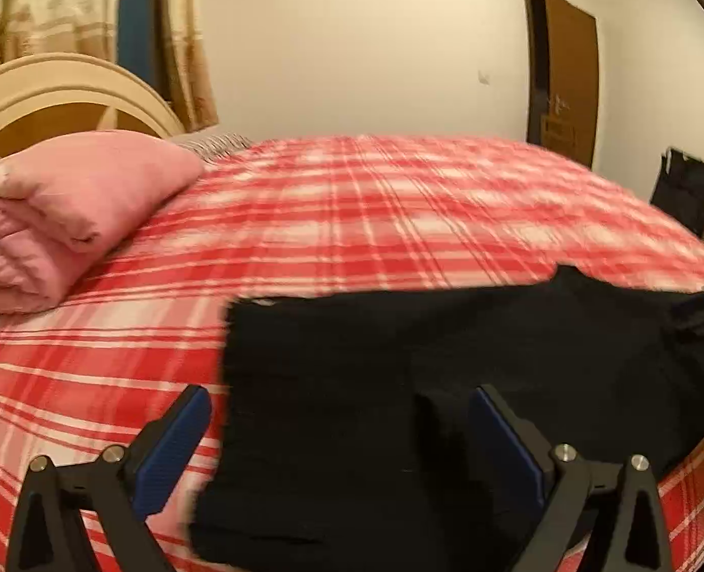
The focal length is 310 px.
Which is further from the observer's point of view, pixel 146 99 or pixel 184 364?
pixel 146 99

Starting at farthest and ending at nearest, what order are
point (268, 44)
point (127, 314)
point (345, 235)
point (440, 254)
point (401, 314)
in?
point (268, 44), point (345, 235), point (440, 254), point (127, 314), point (401, 314)

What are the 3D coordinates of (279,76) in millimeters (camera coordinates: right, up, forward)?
(-479, 1443, 1745)

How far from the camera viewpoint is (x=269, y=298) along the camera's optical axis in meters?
0.185

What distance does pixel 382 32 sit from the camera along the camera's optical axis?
164.5 centimetres

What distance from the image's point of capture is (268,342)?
0.158 metres

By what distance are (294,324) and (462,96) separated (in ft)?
8.089

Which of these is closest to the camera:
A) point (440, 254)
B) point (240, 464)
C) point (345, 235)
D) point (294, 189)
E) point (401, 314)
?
point (240, 464)

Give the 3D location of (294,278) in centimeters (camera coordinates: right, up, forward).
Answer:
(-5.4, 0.8, 29.0)

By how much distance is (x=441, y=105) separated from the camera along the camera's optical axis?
197.5cm

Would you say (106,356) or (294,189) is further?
(294,189)

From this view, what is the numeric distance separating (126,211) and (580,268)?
606mm

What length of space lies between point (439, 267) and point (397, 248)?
0.057 meters

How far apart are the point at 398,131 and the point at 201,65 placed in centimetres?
141.2

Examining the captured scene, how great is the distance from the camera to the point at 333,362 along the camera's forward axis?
0.153m

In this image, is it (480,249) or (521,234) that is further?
(521,234)

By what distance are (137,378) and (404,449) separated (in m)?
0.188

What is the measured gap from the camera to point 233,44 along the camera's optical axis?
1.551m

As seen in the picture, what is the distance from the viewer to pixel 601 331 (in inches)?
7.76

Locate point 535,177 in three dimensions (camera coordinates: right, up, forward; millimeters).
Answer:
(493, 295, 695)

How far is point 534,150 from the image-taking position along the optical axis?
1153 millimetres

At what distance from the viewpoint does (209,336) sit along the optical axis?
221 mm

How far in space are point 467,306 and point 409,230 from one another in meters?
0.196
